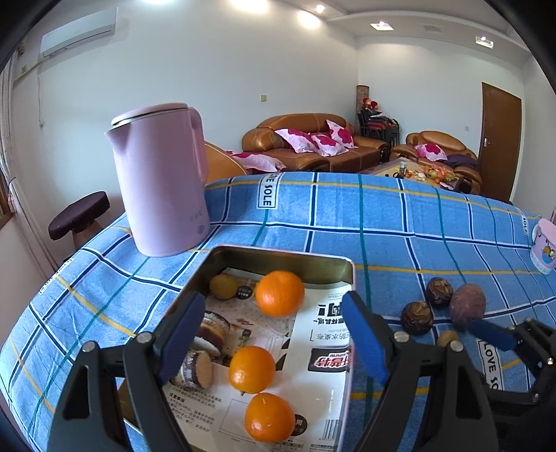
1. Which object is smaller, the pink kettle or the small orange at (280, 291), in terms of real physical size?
the small orange
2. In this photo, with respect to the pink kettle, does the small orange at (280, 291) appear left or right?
right
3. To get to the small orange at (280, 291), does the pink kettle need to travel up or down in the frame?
down
